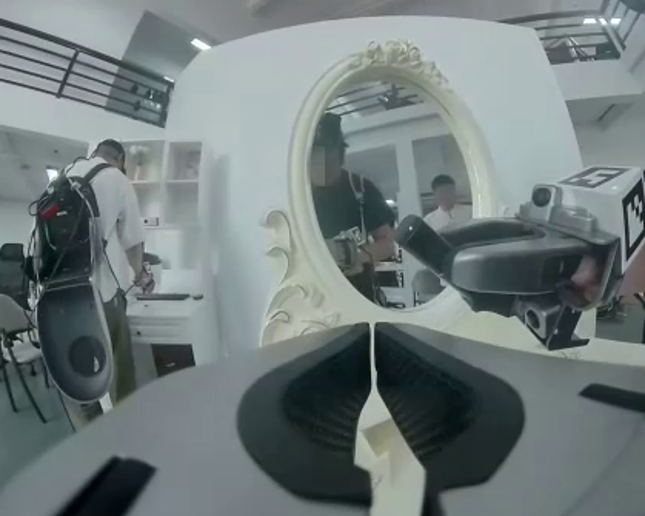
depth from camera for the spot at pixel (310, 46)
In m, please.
1.274 m.
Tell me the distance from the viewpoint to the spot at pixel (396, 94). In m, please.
0.484 m.
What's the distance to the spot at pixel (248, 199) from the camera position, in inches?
66.0 in.
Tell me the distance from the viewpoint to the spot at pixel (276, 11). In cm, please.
319.0 cm.
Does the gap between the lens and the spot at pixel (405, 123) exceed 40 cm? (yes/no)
Yes.
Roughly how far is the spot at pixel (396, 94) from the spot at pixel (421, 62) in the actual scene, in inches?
4.4 in.
